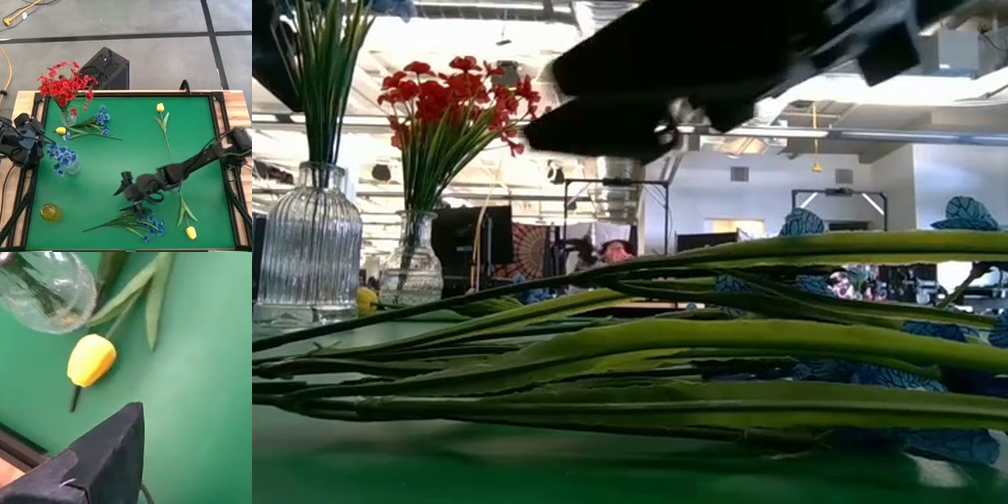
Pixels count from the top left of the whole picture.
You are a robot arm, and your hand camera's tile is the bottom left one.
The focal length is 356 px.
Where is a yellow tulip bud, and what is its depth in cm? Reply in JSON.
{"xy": [90, 360], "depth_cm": 29.8}
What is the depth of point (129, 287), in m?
0.33
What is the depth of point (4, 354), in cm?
33.5
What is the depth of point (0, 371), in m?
0.33
